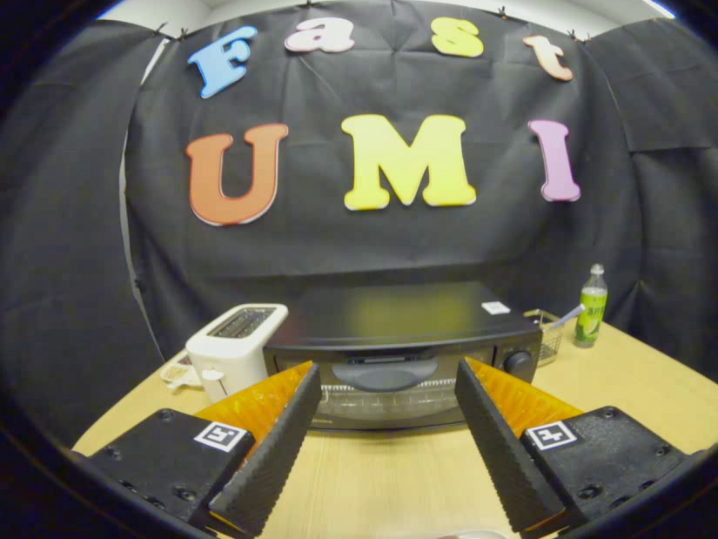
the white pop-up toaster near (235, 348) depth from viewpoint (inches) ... 13
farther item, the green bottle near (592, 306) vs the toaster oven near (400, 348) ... green bottle
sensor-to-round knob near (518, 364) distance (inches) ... 10
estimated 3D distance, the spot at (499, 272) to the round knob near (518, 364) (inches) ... 19
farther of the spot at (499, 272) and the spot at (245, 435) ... spot at (499, 272)
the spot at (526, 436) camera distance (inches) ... 2
